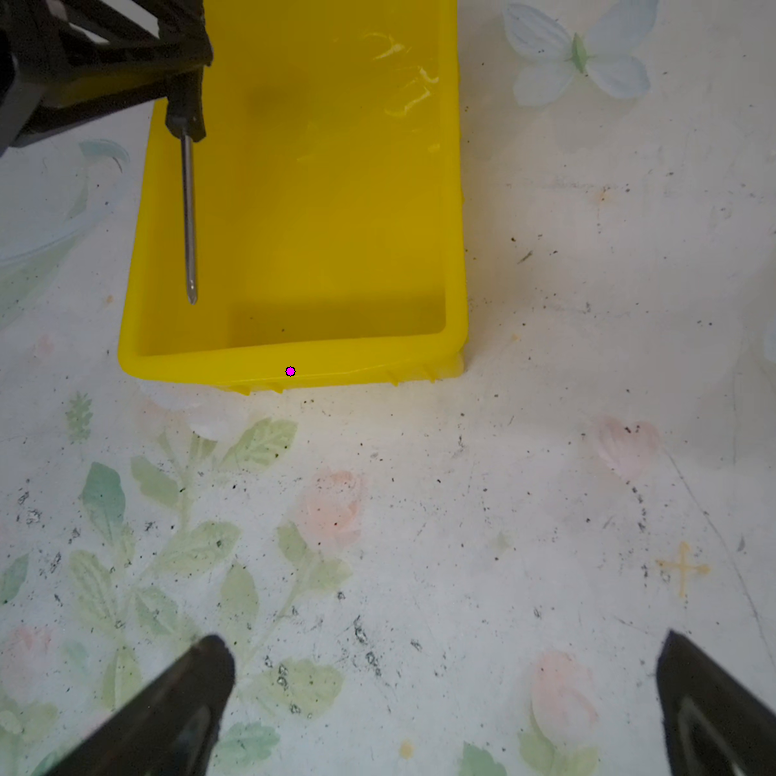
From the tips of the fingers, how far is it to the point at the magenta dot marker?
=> 0.145 metres.
